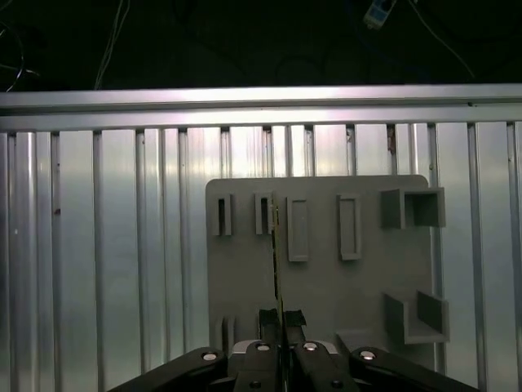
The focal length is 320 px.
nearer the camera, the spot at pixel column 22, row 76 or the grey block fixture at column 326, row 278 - the grey block fixture at column 326, row 278
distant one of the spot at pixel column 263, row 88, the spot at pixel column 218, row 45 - the spot at pixel column 218, row 45
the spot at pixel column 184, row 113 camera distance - 30.7 cm
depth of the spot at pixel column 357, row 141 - 30.9 cm
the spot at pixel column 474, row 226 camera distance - 31.1 cm
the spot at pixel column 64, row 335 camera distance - 29.5 cm
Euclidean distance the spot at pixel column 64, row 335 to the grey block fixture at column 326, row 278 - 24.8 cm
